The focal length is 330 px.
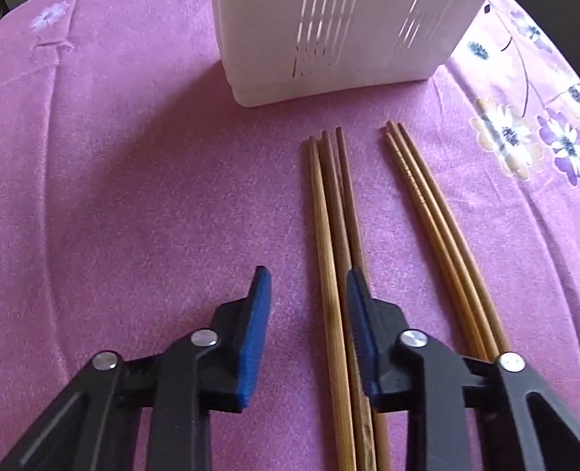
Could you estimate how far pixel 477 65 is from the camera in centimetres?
19.6

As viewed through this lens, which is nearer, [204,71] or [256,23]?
[256,23]

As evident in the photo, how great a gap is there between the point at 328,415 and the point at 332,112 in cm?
15.3

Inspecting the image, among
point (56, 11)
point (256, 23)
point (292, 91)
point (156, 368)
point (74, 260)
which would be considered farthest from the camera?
point (56, 11)

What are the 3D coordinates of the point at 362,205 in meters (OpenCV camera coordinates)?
(0.035, -0.014, 0.156)

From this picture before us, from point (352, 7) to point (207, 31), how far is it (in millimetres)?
116

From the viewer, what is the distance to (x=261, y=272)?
122 mm

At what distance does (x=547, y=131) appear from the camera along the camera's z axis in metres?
0.185

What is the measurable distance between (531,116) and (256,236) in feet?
0.721

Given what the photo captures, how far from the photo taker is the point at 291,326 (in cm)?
13.8

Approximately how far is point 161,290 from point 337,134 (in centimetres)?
11.6

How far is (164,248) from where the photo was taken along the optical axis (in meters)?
0.143

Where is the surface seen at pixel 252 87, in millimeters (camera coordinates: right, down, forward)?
(-19, -72, 150)

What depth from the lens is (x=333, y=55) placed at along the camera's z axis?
139 millimetres

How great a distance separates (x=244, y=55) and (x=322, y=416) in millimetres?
160

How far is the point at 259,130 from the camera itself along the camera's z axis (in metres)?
0.164

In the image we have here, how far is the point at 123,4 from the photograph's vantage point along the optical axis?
0.190 metres

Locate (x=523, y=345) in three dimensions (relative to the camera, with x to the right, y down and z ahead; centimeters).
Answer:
(12.6, 6.5, 14.0)

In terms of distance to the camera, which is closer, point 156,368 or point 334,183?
point 156,368

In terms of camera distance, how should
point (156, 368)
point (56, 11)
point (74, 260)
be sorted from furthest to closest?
1. point (56, 11)
2. point (74, 260)
3. point (156, 368)

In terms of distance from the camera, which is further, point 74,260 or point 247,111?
point 247,111

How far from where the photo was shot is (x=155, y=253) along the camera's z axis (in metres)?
0.142

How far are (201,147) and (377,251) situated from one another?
0.332 feet
